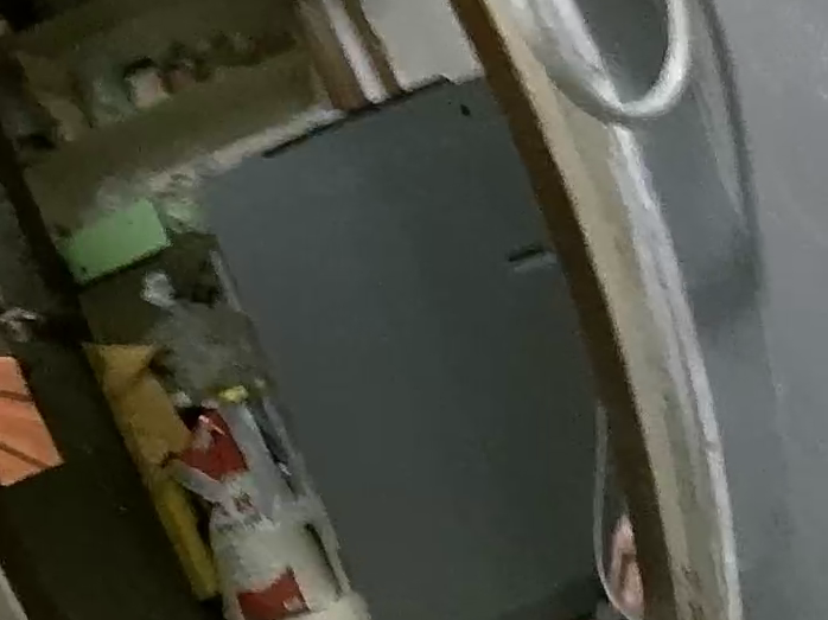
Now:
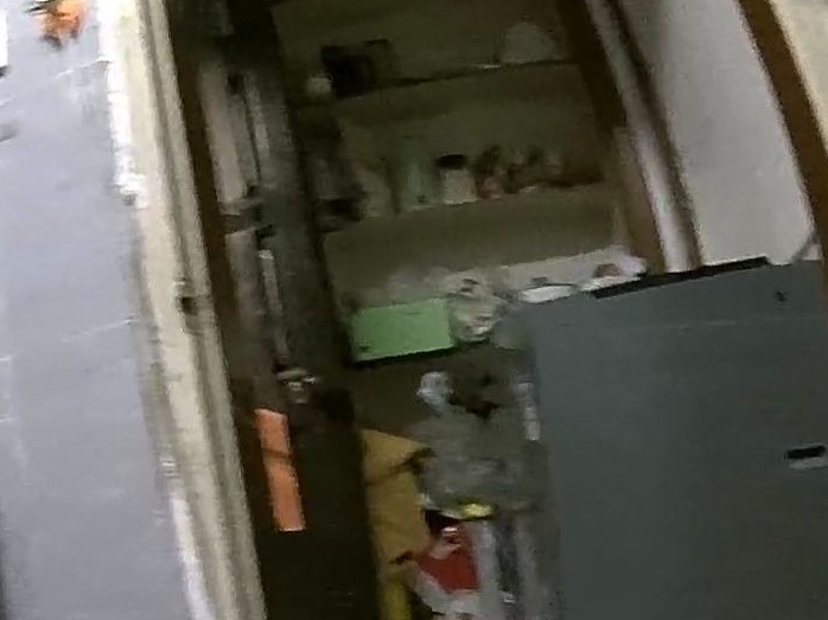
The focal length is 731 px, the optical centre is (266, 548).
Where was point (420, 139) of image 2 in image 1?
[102, 53]
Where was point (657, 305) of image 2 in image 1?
[335, 151]
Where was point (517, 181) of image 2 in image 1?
[206, 68]
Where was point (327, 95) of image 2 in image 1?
[5, 35]
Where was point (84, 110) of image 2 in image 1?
out of view
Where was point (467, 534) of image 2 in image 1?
[225, 419]
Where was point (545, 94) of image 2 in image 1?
out of view
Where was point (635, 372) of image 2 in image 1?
[321, 220]
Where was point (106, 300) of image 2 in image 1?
out of view
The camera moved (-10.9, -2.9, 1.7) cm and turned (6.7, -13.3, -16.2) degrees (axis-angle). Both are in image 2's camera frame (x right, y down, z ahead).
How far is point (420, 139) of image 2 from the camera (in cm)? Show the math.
Same point in image 1: (102, 53)
Lens distortion: too large to triangulate
Depth ~ 172.6 cm
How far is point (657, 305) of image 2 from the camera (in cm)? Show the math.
Same point in image 1: (335, 151)
Lens distortion: too large to triangulate
Depth ~ 84.1 cm
